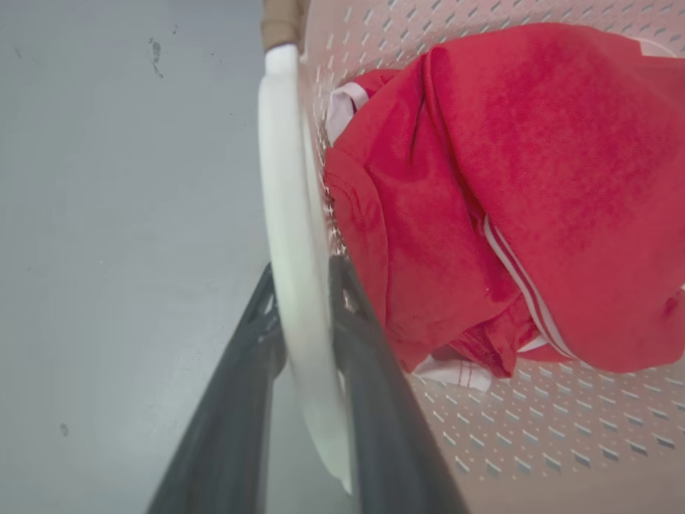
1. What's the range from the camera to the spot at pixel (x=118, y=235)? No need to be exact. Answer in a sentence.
The estimated depth of the spot at pixel (x=118, y=235) from the camera is 363 mm.
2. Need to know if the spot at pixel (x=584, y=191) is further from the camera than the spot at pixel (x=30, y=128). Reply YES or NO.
NO.
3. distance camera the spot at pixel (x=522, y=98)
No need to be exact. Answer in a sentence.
The distance from the camera to the spot at pixel (x=522, y=98) comes out to 201 mm.
